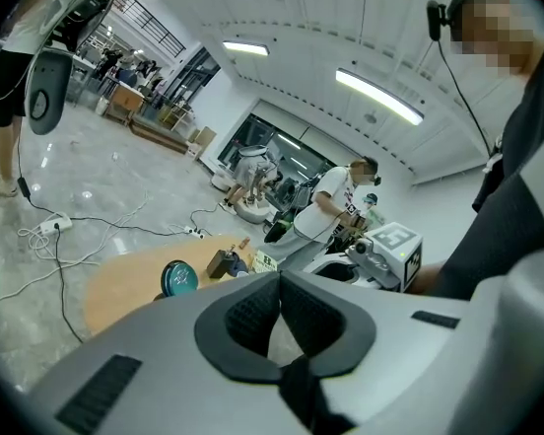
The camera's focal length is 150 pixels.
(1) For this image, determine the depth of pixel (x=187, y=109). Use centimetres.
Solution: 333.0
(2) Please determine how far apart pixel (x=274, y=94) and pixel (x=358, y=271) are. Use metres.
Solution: 4.565
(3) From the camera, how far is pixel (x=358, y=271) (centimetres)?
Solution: 19.0
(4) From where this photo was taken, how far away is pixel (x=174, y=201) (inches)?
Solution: 67.4
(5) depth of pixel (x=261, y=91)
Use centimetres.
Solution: 333.0
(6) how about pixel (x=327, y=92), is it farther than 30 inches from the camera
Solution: yes
